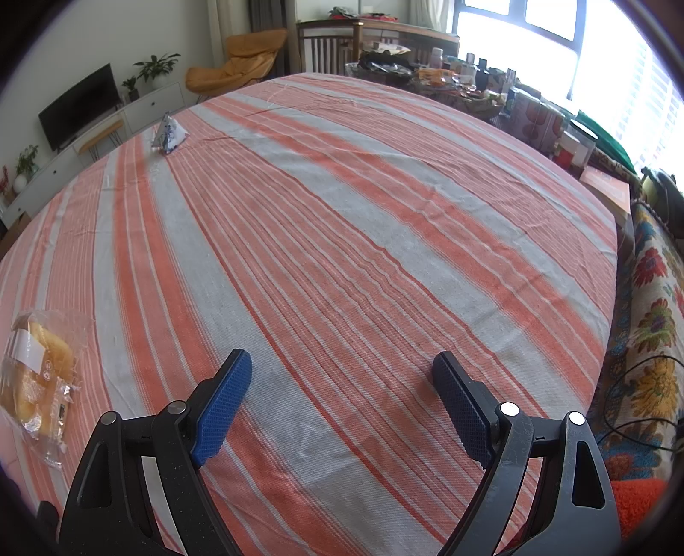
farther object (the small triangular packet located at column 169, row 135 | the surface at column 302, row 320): the small triangular packet located at column 169, row 135
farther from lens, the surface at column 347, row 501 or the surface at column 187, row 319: the surface at column 187, row 319
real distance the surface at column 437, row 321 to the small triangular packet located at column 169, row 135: 36 centimeters
